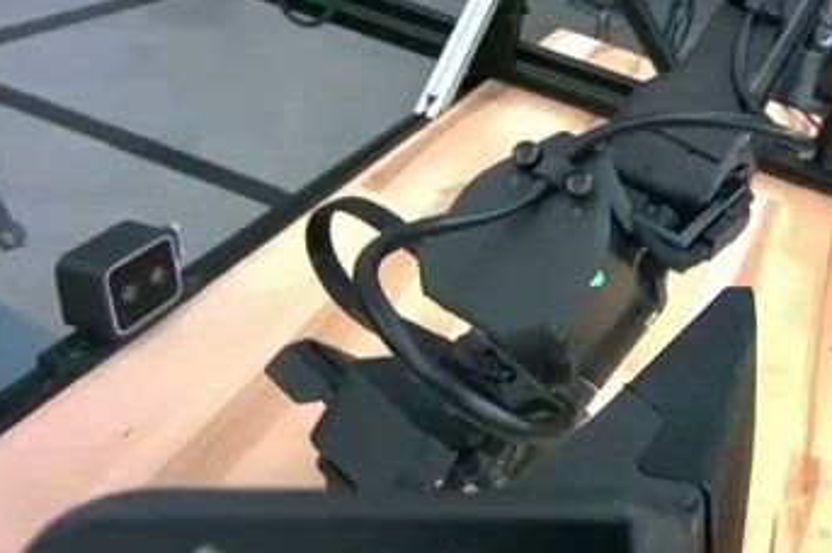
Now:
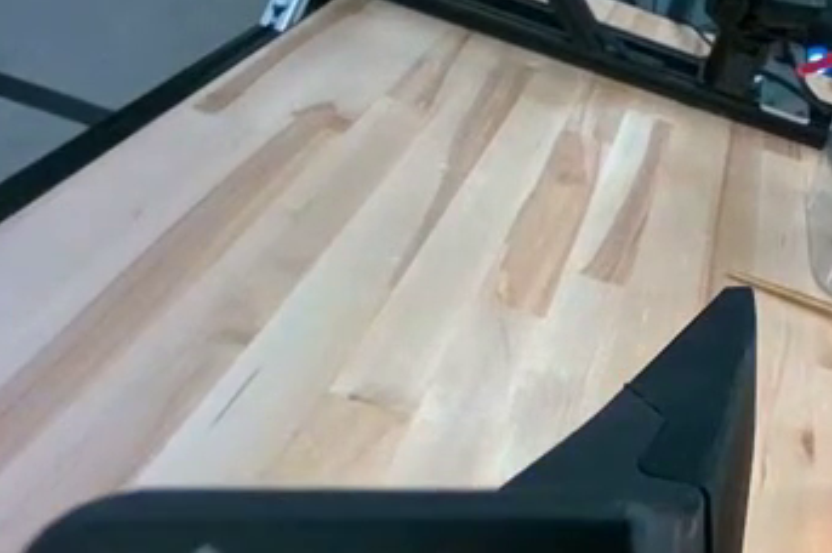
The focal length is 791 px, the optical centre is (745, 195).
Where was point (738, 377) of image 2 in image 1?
on the gripper
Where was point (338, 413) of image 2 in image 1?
hidden
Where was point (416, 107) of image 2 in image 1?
hidden
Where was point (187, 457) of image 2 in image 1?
hidden
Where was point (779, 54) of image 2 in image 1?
out of view
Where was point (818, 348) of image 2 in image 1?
out of view
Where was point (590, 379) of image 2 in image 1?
hidden
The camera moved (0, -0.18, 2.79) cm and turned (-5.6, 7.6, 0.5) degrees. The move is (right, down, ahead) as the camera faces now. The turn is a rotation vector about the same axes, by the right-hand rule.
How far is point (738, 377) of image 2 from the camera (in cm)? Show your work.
Same point in image 1: it moves with the camera, so can't triangulate
Depth ≈ 7.8 cm
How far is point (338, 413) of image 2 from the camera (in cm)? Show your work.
Same point in image 1: hidden, so can't triangulate
Depth ≈ 38.3 cm
